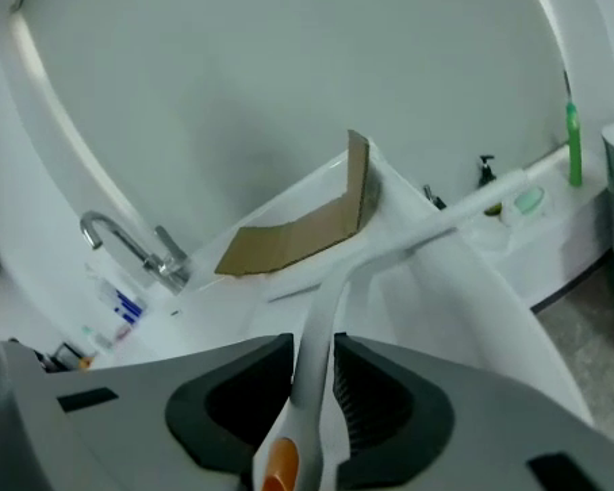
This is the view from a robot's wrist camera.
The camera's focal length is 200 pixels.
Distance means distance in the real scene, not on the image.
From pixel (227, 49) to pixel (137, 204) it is 0.59 m.
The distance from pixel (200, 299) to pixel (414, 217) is 0.37 m.
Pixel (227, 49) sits 0.34 m from the camera.
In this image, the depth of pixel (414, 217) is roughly 0.16 m.
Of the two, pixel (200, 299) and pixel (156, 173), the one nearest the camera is pixel (200, 299).
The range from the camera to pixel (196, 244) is 0.69 m.
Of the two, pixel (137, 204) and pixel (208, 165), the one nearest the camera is pixel (208, 165).
